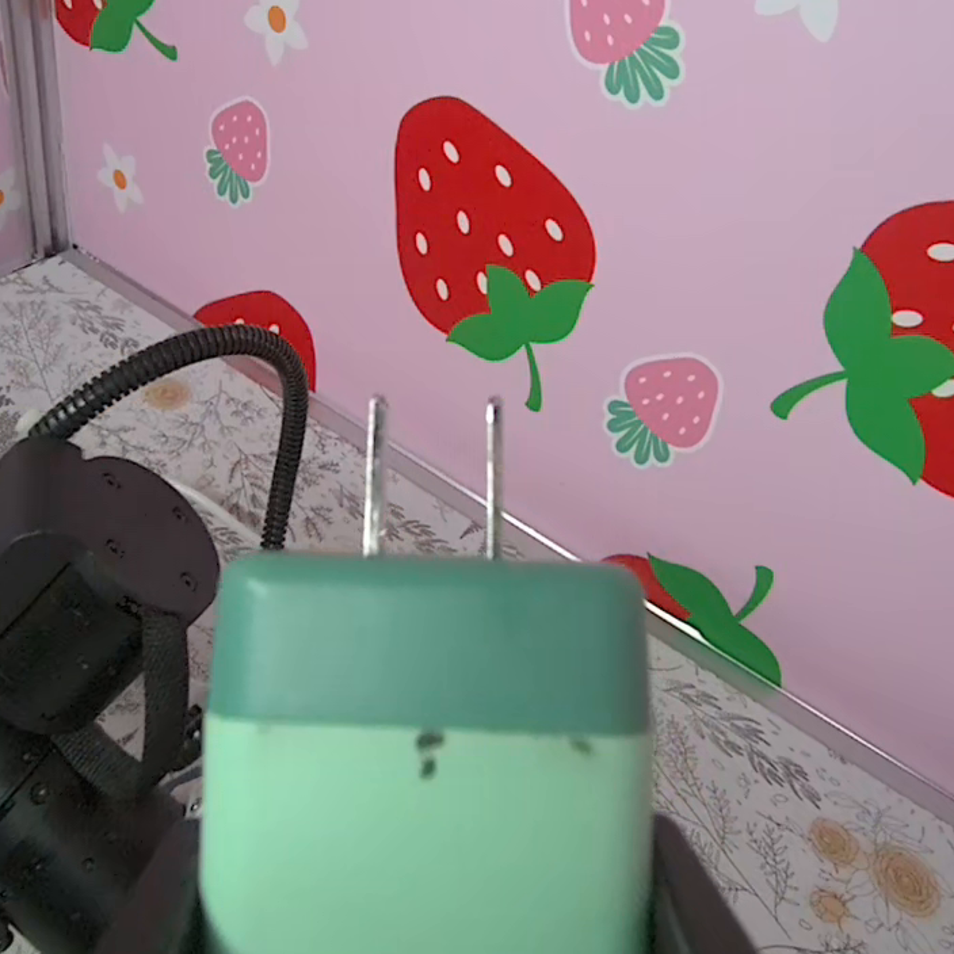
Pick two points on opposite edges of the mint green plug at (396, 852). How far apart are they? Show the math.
Actual span ≈ 3.8 cm
Endpoints: (202, 846), (648, 860)
Span in the image = sqrt((648 - 202)^2 + (860 - 846)^2) = 446 px
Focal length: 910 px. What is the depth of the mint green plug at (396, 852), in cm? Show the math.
Distance from the camera = focal length * actual span / span in the image = 910 * 3.8 / 446 = 7.8 cm
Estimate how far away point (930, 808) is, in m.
0.580
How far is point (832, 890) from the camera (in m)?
0.526
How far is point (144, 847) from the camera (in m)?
0.266
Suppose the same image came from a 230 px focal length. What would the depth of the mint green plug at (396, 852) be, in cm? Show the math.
Distance from the camera = focal length * actual span / span in the image = 230 * 3.8 / 446 = 2.0 cm
